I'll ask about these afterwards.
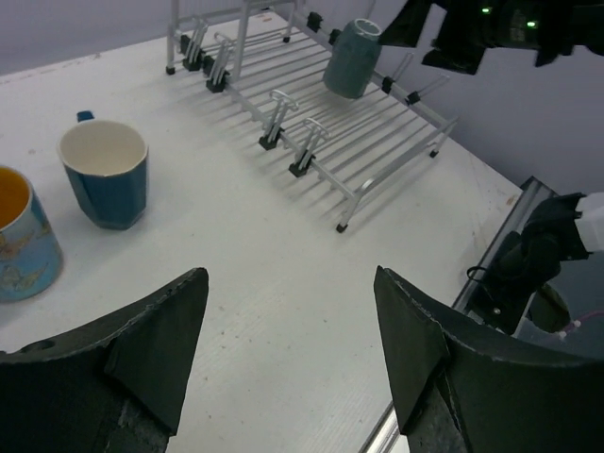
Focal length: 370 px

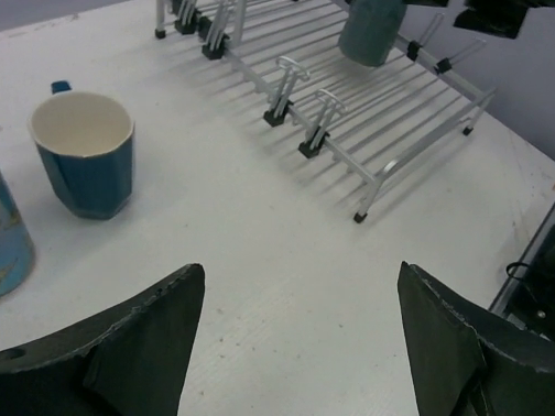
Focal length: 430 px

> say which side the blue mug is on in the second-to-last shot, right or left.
left
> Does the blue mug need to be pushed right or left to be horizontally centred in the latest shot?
right
